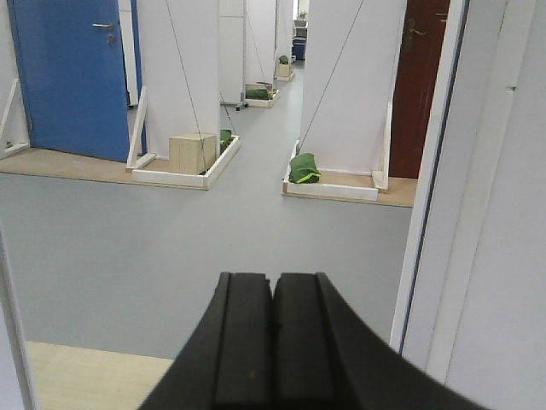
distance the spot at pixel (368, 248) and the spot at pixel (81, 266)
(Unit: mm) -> 1401
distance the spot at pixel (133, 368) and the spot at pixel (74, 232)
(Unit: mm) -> 1115
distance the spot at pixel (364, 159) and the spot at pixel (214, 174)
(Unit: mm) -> 1156
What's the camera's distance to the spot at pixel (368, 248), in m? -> 2.217
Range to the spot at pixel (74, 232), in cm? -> 224.6
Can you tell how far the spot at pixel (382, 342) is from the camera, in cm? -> 8.7
